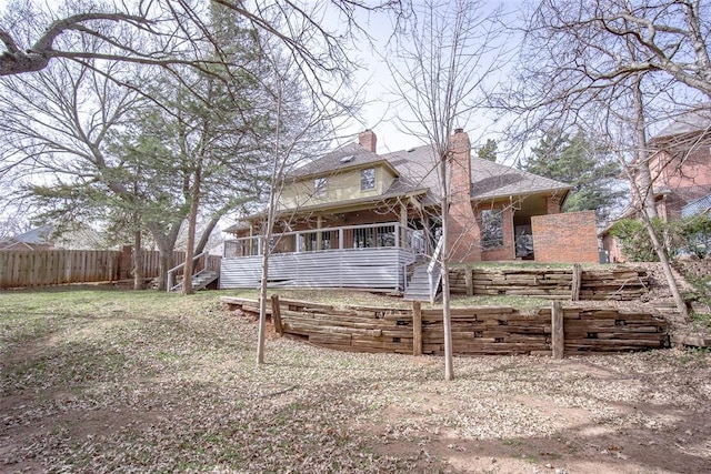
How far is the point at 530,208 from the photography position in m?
15.3

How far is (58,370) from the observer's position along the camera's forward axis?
5.11 metres

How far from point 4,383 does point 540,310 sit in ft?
27.5

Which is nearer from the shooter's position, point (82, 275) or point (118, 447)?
point (118, 447)

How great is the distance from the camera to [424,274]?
10.2 m

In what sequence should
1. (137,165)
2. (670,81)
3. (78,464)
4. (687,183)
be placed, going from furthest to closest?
(687,183), (137,165), (670,81), (78,464)

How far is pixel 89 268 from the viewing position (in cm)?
1570

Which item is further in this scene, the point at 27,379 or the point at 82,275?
the point at 82,275

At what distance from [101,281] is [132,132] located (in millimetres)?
8769

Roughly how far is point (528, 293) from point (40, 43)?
10254mm

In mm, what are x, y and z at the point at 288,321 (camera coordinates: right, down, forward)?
(-1479, 1858, 7262)

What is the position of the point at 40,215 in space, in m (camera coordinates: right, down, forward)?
(-12.00, -0.80, 12.58)

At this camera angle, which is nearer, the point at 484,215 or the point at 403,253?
the point at 403,253

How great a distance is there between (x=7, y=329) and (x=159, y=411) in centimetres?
528

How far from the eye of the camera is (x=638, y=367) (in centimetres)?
516

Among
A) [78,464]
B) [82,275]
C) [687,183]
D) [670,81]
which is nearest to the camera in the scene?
[78,464]

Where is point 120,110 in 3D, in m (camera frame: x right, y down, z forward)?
(-9.93, -5.35, 13.95)

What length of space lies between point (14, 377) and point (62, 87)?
12962 millimetres

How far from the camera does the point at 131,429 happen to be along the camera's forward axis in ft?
11.7

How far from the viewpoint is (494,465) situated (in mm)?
2873

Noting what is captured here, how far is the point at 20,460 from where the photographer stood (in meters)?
3.04

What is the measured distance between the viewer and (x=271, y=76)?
6.48 meters

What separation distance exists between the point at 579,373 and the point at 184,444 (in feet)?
17.7
